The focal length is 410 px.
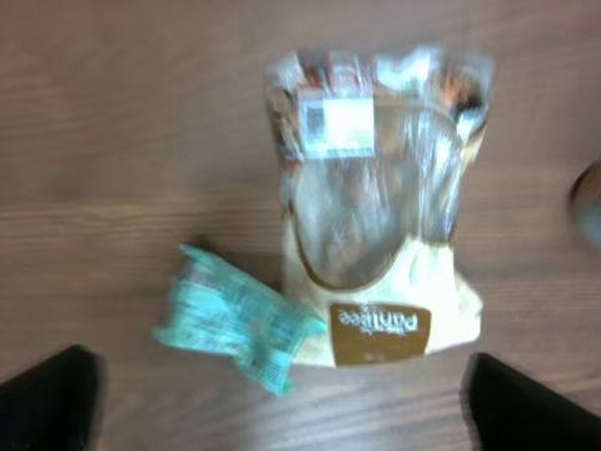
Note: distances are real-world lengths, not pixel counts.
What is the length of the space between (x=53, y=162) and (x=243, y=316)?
0.634 ft

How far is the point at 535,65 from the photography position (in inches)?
12.00

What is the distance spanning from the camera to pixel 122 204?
1.031 feet

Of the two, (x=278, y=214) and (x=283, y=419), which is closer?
(x=278, y=214)

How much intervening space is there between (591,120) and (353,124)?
0.608ft

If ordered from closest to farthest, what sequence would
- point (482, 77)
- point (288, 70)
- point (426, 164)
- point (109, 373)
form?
point (426, 164) → point (288, 70) → point (482, 77) → point (109, 373)

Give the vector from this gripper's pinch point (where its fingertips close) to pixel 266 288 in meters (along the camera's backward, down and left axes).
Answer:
(-0.205, 0.013, 0.020)

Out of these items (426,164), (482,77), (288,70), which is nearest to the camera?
(426,164)

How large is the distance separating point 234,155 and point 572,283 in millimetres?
281

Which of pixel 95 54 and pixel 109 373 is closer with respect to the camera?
pixel 95 54

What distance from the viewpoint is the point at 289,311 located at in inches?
11.22

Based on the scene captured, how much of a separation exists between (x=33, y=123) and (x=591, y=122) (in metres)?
0.42

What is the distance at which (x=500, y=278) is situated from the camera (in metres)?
0.32

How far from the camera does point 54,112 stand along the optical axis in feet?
1.00

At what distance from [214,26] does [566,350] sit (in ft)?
1.22

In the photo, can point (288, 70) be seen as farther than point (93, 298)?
No

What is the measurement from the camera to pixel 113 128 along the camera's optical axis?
0.31 m

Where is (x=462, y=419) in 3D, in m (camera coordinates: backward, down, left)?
(-0.339, 0.159, -0.133)

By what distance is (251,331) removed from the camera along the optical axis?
0.29m

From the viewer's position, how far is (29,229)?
0.32 m

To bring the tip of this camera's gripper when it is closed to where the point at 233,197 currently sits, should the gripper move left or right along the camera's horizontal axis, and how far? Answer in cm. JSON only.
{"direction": "left", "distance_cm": 4.6}

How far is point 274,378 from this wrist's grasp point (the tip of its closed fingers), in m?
0.20

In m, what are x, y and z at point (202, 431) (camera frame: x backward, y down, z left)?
(-0.339, 0.175, 0.084)

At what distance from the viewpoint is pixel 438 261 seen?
0.864 feet

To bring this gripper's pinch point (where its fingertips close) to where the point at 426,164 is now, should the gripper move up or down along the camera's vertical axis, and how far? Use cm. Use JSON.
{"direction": "up", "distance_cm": 7.2}

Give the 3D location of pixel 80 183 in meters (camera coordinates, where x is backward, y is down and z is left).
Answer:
(-0.312, -0.033, 0.174)

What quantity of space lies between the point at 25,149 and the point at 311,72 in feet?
0.76
